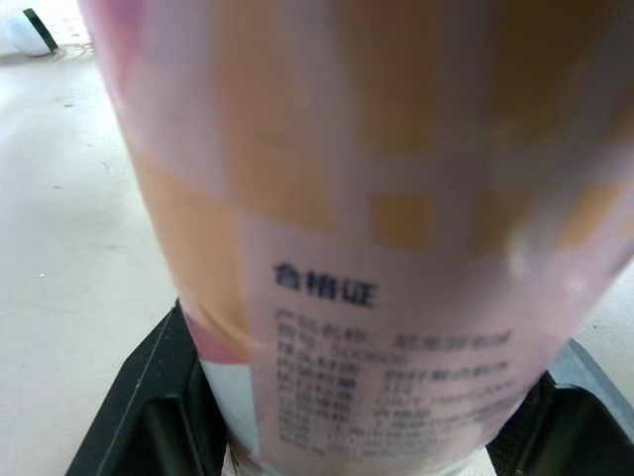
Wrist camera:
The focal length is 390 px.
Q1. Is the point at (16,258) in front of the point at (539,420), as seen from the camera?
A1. no

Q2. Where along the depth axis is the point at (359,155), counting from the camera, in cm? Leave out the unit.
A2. 4.0

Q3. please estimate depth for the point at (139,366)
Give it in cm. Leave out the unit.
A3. 6.3

